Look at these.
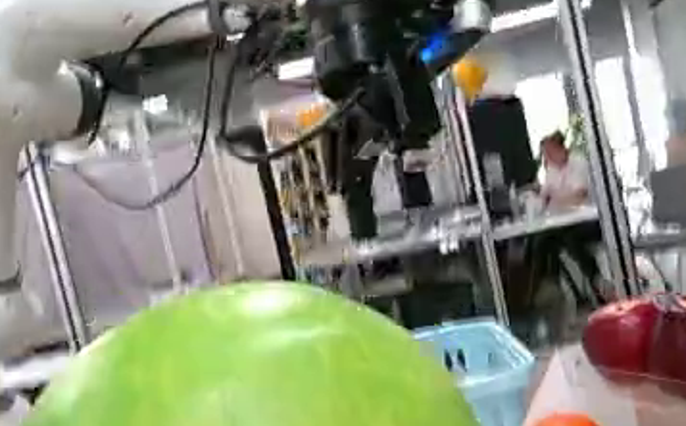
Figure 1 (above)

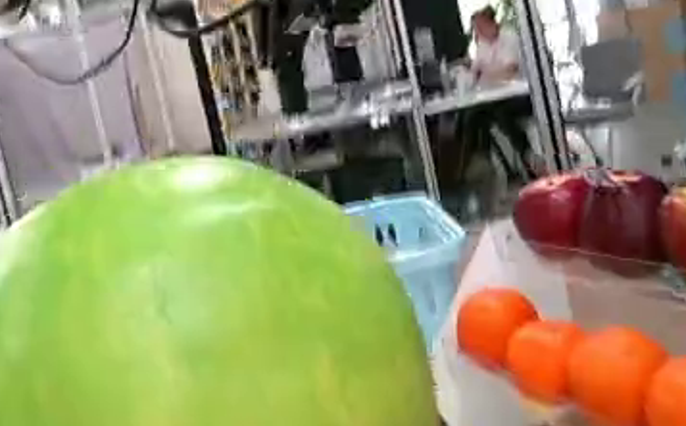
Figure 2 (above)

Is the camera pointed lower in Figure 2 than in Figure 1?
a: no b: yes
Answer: b
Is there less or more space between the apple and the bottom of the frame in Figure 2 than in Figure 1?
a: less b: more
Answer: b
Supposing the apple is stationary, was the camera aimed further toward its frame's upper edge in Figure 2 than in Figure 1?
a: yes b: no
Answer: b
